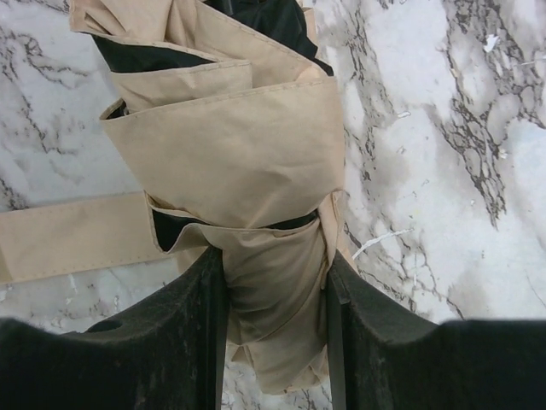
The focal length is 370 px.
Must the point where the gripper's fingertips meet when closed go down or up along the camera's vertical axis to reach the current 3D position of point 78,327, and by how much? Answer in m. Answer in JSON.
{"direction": "down", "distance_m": 0.034}

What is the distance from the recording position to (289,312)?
122mm

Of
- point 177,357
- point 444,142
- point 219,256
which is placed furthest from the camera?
point 444,142

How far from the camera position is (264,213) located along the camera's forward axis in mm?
102

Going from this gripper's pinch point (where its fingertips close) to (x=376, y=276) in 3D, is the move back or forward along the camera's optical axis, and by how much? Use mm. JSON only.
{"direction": "forward", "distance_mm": 34}

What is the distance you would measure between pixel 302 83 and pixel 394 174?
0.331 feet

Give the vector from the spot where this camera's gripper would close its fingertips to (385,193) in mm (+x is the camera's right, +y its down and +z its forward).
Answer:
(53, -25, 29)

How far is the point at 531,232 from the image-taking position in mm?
194

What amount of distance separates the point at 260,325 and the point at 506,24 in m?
0.183

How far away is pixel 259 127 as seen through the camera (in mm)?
94

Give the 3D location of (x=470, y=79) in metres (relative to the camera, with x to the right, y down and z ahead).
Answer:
(0.097, -0.062, 0.177)

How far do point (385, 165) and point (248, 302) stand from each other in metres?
0.097

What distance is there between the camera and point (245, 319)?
0.413ft

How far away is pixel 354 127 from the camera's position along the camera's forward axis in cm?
17.2

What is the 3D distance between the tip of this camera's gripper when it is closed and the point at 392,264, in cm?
6.9

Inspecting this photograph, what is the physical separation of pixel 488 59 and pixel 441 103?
3.3 centimetres

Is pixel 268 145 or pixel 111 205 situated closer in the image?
pixel 268 145

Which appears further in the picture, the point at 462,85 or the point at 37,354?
the point at 462,85

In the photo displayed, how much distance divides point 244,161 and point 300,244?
31mm

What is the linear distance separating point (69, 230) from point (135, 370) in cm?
12.5

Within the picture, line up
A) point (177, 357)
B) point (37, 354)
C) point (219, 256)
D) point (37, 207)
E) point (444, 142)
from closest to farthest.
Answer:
point (37, 354), point (177, 357), point (219, 256), point (37, 207), point (444, 142)

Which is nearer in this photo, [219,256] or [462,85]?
[219,256]

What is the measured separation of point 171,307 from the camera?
8.5cm

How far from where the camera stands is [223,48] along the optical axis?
0.105m

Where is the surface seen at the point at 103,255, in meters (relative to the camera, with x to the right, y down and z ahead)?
(-0.073, 0.022, 0.163)

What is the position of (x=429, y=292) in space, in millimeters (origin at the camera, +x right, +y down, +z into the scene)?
(82, 46, 189)

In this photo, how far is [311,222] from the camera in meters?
0.110
